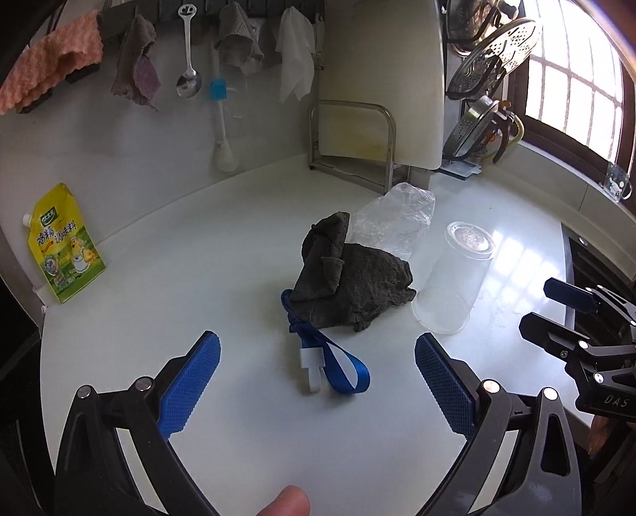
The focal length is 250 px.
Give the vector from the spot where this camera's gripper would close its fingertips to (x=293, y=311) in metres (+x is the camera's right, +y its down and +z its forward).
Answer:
(-0.022, 0.007, 0.088)

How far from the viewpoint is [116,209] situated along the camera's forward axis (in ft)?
0.988

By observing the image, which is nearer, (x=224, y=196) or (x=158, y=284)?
(x=158, y=284)

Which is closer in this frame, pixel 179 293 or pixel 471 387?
pixel 471 387

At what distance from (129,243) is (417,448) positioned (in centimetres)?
48.5

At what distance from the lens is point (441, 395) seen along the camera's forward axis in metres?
0.079

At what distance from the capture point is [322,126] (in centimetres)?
45.7

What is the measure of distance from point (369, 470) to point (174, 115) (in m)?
0.514

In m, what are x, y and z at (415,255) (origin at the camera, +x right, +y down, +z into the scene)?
(0.127, -0.013, 0.303)

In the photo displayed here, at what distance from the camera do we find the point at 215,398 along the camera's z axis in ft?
0.568

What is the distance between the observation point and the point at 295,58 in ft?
0.984

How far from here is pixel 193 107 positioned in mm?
309

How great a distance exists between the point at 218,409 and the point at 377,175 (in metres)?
0.438

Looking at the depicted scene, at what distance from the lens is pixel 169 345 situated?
8.27 inches

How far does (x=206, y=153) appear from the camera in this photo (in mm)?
377

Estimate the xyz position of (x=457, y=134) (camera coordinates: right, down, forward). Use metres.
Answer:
(0.254, -0.240, 0.346)

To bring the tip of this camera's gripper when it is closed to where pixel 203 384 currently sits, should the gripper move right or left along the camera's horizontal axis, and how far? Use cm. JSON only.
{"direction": "left", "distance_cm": 4.9}

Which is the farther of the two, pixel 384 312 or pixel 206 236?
pixel 206 236

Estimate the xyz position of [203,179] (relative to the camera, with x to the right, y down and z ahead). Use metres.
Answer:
(-0.214, -0.162, 0.398)

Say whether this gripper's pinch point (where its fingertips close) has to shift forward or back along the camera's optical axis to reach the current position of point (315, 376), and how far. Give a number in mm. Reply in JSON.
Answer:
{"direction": "forward", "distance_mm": 50}

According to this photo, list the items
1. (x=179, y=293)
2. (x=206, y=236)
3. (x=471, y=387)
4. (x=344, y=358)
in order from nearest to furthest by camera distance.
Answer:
(x=471, y=387)
(x=344, y=358)
(x=179, y=293)
(x=206, y=236)

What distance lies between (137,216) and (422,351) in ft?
1.496

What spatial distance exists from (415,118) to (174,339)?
1.457ft

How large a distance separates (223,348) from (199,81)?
1.243 ft

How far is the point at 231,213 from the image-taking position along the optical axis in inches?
15.87

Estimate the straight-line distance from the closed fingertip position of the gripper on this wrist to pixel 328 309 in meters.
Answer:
0.087

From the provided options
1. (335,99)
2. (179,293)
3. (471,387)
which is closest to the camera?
(471,387)
